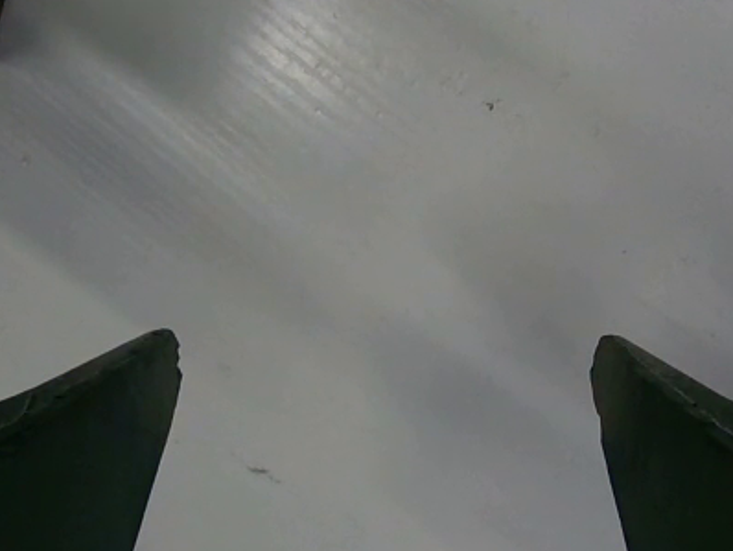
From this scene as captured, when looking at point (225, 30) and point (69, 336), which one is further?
point (69, 336)

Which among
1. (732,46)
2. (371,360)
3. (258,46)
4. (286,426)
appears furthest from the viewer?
(286,426)

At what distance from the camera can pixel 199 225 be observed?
0.242m

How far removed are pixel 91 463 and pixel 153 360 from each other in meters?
0.028

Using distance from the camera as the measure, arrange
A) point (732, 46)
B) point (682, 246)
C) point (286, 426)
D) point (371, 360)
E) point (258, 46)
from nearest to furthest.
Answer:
1. point (732, 46)
2. point (682, 246)
3. point (258, 46)
4. point (371, 360)
5. point (286, 426)

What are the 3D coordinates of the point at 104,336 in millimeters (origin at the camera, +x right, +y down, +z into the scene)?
(-96, 22, 271)

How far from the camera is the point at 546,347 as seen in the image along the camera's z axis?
217 mm

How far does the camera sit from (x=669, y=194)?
19.0 cm

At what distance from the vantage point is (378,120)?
0.688 ft

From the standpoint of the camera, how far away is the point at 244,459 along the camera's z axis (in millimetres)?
270

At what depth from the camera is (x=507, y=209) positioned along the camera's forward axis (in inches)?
8.11

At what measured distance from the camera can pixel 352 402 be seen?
24.6 cm

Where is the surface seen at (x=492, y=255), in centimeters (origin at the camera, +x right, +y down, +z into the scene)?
(3.7, -0.6, 21.2)

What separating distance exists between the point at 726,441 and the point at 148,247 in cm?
20.5

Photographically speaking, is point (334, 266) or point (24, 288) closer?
point (334, 266)

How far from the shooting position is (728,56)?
0.572 ft

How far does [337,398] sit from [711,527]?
0.168 m

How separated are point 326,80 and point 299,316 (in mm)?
77

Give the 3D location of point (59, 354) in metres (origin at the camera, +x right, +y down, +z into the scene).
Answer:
(-0.116, 0.030, 0.282)

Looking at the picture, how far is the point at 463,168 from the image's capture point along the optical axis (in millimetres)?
206

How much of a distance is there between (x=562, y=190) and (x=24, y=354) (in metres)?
0.213

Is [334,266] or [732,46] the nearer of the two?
[732,46]
